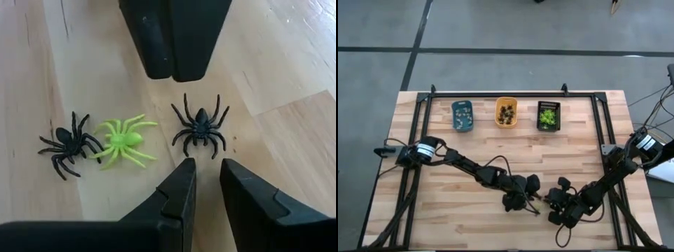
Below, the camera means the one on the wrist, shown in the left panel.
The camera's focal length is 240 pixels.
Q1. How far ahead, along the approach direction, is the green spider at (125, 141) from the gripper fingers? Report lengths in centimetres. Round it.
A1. 1 cm

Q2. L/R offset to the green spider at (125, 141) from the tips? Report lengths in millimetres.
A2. 42 mm to the left

